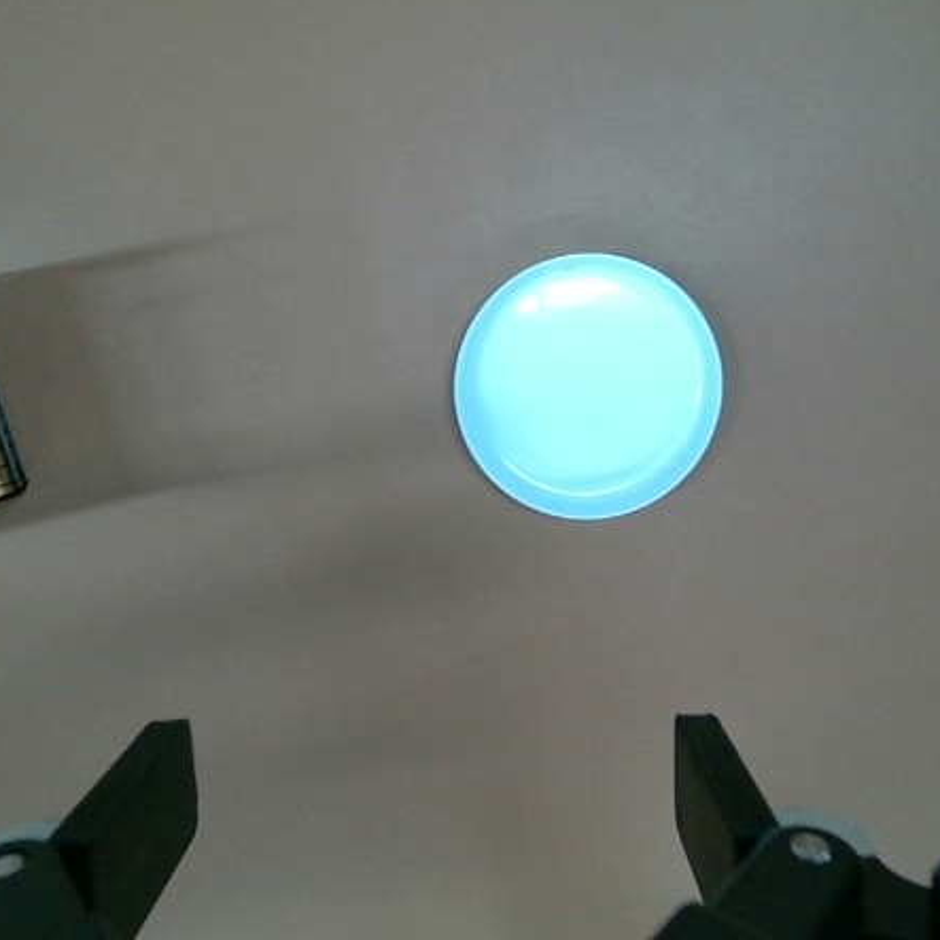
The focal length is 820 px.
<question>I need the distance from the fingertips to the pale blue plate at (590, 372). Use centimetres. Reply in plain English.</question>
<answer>From the end effector fingertips to the pale blue plate it is 43.9cm.</answer>
